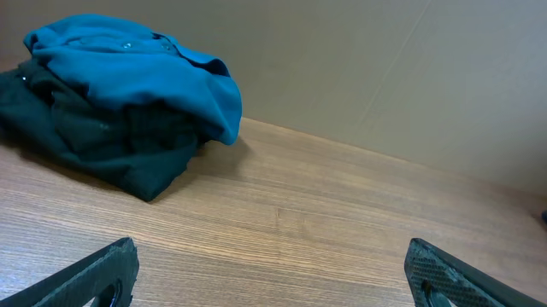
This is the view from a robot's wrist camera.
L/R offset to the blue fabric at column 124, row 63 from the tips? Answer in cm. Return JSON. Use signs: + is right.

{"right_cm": -17.5}

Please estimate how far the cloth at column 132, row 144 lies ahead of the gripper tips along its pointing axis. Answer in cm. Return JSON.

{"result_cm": 22.4}

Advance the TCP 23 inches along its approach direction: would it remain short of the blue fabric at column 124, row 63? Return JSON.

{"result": false}

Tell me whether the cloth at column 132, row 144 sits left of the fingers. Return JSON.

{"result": true}

